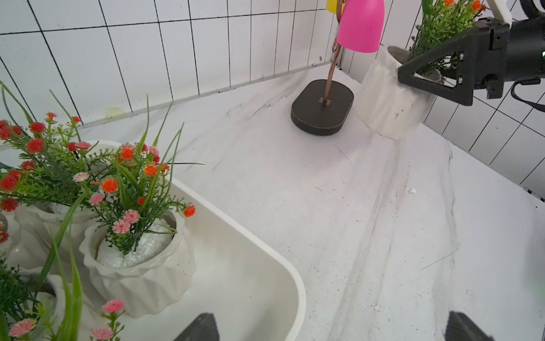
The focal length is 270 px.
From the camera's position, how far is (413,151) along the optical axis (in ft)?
1.841

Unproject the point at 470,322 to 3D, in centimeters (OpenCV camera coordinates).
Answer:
(6.2, 4.5, 7.5)

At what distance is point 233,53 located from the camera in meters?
0.655

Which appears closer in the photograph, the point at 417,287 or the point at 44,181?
the point at 44,181

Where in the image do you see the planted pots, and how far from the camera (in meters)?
(141, 268), 0.274 meters

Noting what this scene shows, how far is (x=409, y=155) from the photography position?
21.67 inches

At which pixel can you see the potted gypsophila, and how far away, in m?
(386, 107), 0.304 m

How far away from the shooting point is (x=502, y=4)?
0.224m

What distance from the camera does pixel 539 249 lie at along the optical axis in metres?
0.407

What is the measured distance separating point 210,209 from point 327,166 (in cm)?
24.9

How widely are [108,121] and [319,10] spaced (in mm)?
562

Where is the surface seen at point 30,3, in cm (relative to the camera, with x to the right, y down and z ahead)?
(-31.1, -20.7, 43.4)

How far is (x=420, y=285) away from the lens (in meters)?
0.356

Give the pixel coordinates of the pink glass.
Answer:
[360,21]

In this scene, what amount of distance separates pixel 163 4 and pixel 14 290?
0.452 metres

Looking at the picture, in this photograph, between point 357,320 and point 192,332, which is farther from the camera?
point 357,320

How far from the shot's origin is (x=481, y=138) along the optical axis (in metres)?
0.608

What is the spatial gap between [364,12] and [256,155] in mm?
302

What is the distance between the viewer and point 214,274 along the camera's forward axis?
35.5cm

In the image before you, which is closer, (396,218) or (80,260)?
(80,260)
